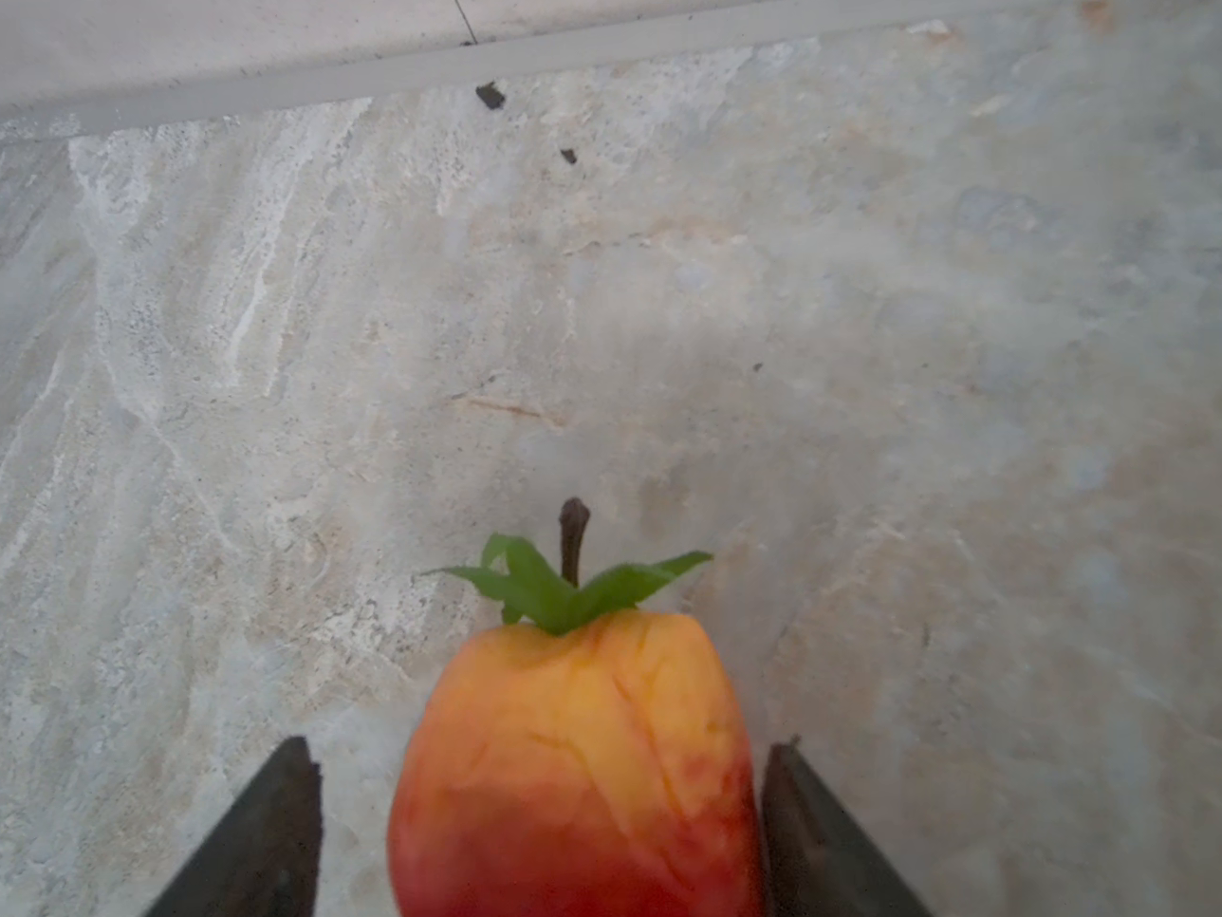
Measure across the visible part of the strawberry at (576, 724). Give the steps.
Actual size ≈ 4.8 cm
Edge pixels: (418, 724), (744, 724)
Apparent size = 744 - 418 = 326 px
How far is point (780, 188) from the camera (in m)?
0.153
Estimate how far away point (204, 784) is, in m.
0.155
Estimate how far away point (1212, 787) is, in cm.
9.7
